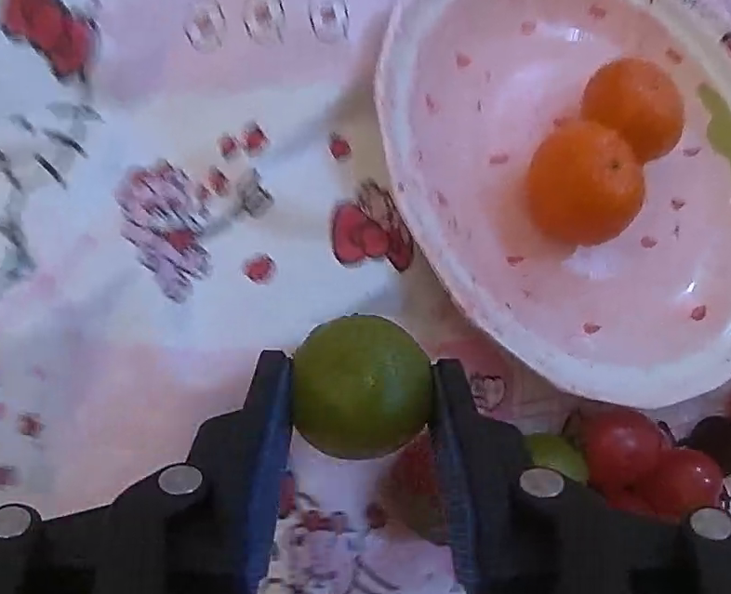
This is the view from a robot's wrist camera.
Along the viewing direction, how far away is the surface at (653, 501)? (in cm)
17.7 cm
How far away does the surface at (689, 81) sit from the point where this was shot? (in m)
0.233 m
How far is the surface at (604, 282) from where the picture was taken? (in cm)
21.0 cm
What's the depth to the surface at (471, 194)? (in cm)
20.2 cm
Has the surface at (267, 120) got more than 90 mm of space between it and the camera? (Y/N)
Y
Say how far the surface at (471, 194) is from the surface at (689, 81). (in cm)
14.0 cm
